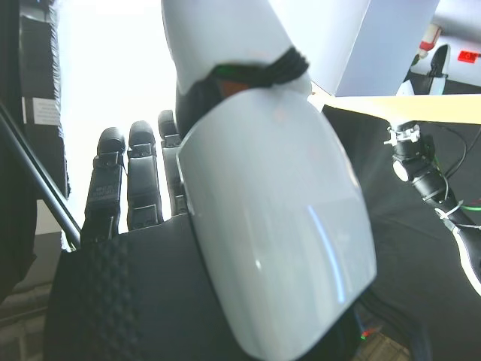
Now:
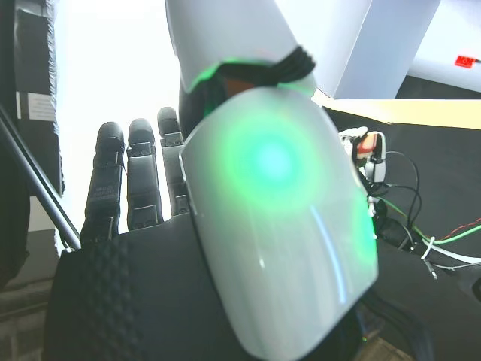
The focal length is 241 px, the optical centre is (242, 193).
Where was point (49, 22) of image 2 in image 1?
[52, 28]
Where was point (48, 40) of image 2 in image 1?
[51, 45]
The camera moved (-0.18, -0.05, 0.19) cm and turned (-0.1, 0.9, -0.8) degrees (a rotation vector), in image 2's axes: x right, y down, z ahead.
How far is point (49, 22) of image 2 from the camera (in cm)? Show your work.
In image 1: (52, 28)
Lens distortion: too large to triangulate
Depth by eye ≈ 29.4 cm
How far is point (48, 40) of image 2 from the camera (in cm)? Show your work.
In image 1: (51, 45)
Lens distortion: too large to triangulate
Depth by eye ≈ 30.2 cm
